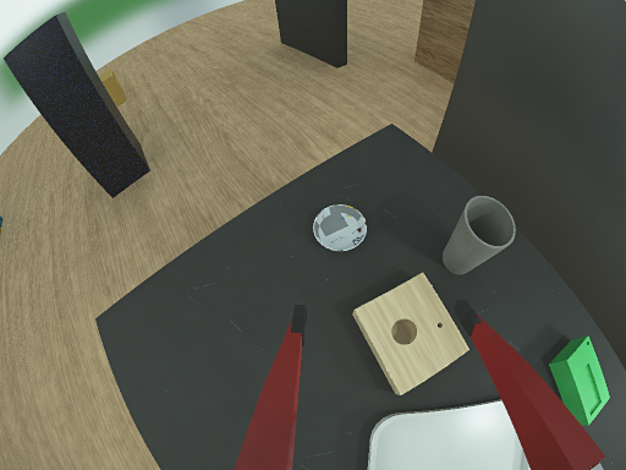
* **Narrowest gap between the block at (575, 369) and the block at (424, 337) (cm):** 15.7
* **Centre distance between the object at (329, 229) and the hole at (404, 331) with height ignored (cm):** 16.1
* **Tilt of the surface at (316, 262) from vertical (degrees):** 90
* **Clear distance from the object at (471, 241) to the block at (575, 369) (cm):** 19.0
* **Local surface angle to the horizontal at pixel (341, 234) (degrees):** 0
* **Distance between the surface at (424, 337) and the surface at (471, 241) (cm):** 11.8
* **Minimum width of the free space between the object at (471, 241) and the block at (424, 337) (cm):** 4.5
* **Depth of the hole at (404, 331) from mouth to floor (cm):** 2.4
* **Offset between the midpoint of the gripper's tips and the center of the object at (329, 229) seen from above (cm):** 16.2
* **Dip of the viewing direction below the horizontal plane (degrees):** 61
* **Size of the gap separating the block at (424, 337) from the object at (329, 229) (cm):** 7.3
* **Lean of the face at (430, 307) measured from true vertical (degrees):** 90
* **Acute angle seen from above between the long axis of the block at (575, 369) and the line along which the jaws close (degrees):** 68
